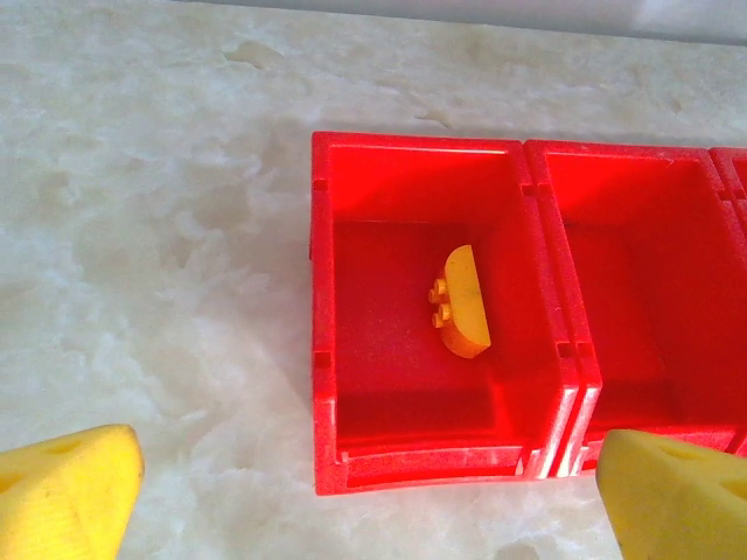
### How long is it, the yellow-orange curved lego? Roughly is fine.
6 centimetres.

